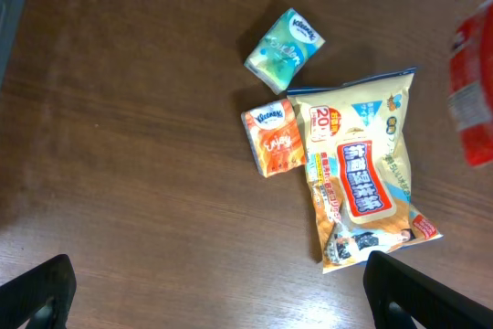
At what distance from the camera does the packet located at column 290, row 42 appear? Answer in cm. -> 31.4 cm
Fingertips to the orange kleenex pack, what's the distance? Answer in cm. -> 24.2 cm
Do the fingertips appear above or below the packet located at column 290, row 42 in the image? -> below
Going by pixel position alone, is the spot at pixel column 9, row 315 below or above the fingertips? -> below
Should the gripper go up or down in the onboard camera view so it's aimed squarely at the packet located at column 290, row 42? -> up
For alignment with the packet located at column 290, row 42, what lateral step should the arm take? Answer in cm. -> right by 7.3 cm
